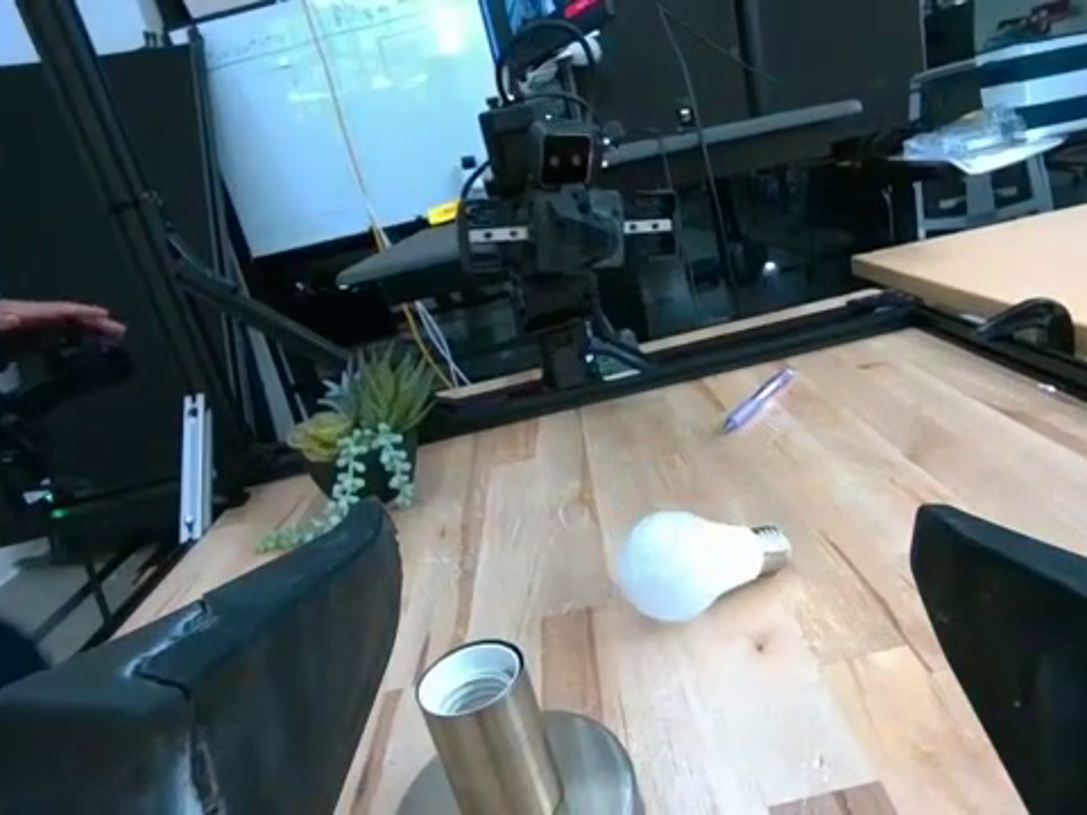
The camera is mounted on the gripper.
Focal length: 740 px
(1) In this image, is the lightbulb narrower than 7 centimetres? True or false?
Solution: True
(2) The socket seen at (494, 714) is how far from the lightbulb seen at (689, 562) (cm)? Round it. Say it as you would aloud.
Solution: Seventeen centimetres
